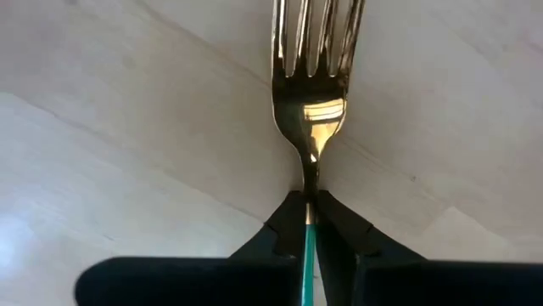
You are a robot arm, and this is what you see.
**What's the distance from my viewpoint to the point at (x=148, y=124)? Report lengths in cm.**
8.9 cm from the camera.

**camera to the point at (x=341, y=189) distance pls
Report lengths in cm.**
10.1 cm from the camera.

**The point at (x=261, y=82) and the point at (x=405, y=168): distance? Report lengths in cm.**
Close to 6.0 cm.

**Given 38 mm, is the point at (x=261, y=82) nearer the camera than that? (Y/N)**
N

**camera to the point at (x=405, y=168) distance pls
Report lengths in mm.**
Somewhere near 99 mm.

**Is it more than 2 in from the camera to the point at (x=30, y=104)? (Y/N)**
Y

